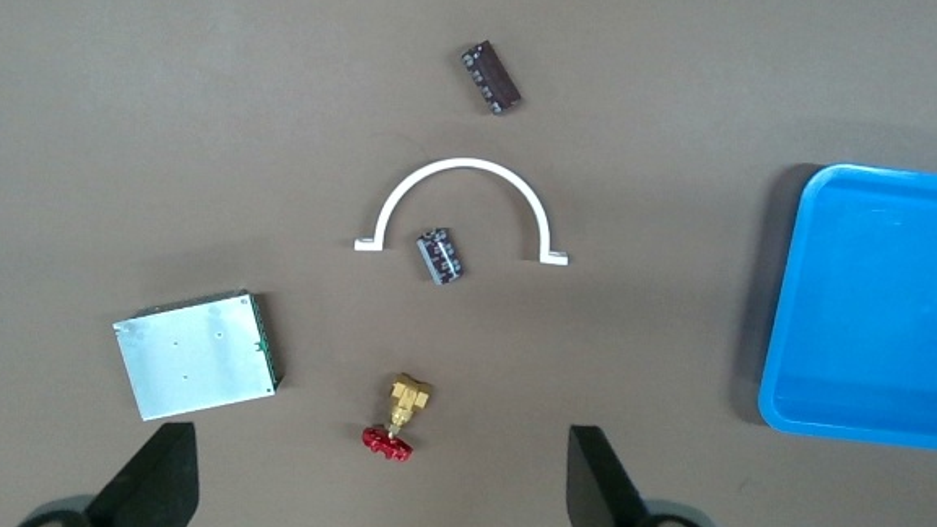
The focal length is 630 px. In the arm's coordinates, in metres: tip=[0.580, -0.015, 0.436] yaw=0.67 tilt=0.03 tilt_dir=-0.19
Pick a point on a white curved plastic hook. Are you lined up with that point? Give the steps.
White curved plastic hook: at (371, 243)
Going straight down, the gripper lands at: (403, 237)
Error right in the picture ≈ -0.030 m
Error up in the picture ≈ -0.002 m
Picture right, in the arm's axes = (cos(yaw), sin(yaw)) = (cos(0.67), sin(0.67)) = (0.784, 0.621)
Picture up, in the arm's axes = (-sin(yaw), cos(yaw)) = (-0.621, 0.784)
Move = error right × picture right + error up × picture up = -0.030 × (0.784, 0.621) + (-0.002) × (-0.621, 0.784) = (-0.022, -0.020) m
New position = tip + move = (0.580, -0.015) + (-0.022, -0.020) = (0.558, -0.035) m
Distance to move = √((-0.022)² + (-0.020)²) = 0.030 m
Lined up (within 0.02 m)? 0.030 ≥ 0.02, so no
